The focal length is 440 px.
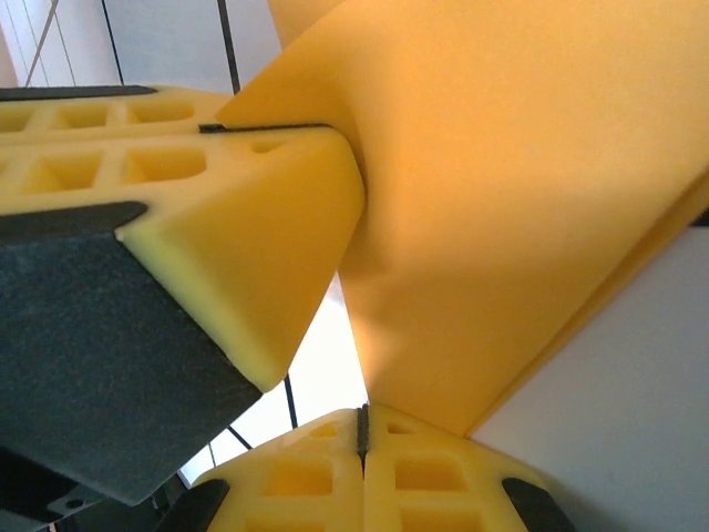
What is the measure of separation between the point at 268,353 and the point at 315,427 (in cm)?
2.4

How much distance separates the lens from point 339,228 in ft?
0.234

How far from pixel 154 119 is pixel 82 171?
0.81 inches

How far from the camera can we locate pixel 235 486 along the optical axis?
0.062m

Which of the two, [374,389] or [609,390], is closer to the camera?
[609,390]

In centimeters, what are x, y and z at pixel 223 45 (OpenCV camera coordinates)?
(-3.2, -5.5, 10.5)

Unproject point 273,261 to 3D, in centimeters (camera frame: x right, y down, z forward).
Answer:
(-1.1, -0.1, 6.1)

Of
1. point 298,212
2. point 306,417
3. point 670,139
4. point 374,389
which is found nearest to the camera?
point 670,139

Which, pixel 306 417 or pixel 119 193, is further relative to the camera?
pixel 306 417

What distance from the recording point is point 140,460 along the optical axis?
0.067 metres

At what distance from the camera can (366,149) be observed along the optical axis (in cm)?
7.0

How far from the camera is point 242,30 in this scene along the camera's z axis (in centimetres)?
9.7

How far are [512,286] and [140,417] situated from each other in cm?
5.5

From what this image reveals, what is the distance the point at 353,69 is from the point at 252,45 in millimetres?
43

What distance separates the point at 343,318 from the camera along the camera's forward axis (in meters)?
0.096

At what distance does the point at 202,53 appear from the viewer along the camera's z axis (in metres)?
0.115

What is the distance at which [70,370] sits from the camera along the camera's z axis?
52 millimetres
